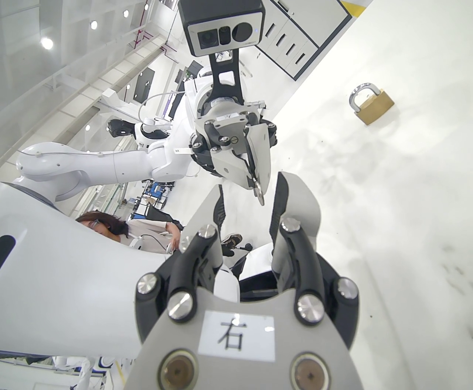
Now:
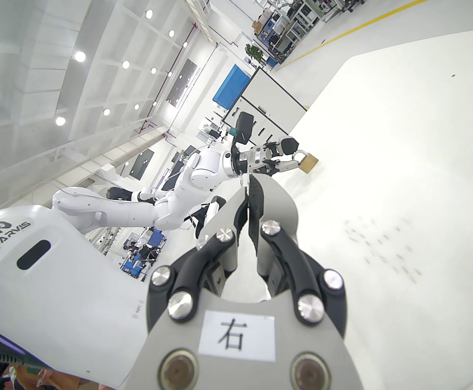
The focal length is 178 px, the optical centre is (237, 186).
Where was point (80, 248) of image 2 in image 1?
[56, 230]
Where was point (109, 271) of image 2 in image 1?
[99, 250]
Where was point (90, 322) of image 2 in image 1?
[85, 312]
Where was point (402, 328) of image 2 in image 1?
out of view
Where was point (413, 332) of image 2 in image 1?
out of view
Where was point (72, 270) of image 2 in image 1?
[51, 259]
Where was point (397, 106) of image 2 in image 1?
out of view
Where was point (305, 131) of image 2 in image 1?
[369, 43]
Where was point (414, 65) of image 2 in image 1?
out of view
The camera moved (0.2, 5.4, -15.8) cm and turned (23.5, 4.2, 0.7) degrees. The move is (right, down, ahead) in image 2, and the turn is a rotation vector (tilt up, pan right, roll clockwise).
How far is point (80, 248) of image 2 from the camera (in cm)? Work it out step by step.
In image 1: (56, 230)
Lens distortion: too large to triangulate
Estimated depth ≈ 37.8 cm
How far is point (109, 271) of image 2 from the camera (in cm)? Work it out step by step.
In image 1: (99, 250)
Lens distortion: too large to triangulate
Estimated depth ≈ 40.0 cm
